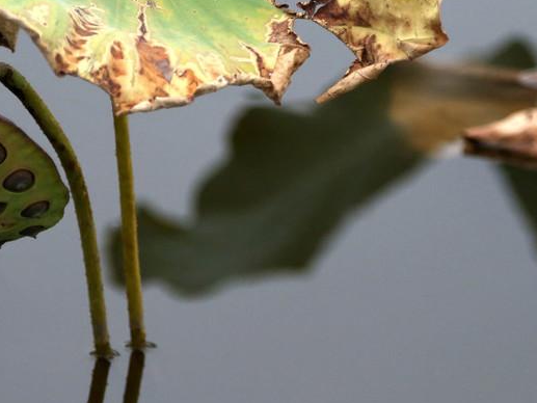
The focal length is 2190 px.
> Looking at this photo, is the curved stem near column 74, row 186 or the surface at column 309, row 105 farther from where the picture was taken? Return JSON.
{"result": "surface at column 309, row 105"}
> At what distance from the camera does the surface at column 32, row 179 appear (centimetres)? Return JSON.
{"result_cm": 90.3}
> Tell me the distance from the viewpoint to the surface at column 15, row 186. (Unit: centimetres) Return JSON.
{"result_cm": 90.1}
> The surface at column 72, row 61 is how far from the camera (centimetres)? Return JSON.
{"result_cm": 85.1}
> Using depth, how far is the curved stem near column 74, row 186 from the surface at column 15, row 186 (centimetres)? Return JSON.
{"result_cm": 5.0}
> How long would a straight line from the surface at column 72, row 61 to the surface at column 32, row 179 be (centimetres)? Return JSON.
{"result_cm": 7.5}
